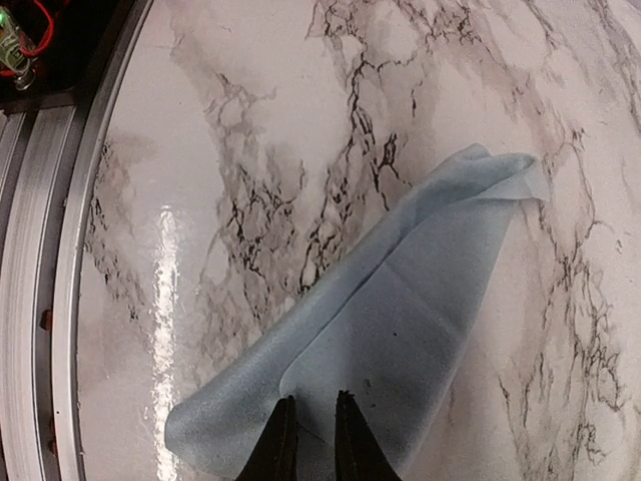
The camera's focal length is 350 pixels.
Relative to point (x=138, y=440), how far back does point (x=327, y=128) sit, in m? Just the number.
0.032
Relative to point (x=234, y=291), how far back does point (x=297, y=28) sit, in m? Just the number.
0.028
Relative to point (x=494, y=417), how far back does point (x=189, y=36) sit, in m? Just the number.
0.021
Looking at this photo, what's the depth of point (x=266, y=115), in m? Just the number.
0.118
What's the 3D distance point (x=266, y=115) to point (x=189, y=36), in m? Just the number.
0.055
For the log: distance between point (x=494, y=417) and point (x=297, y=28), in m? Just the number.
0.174
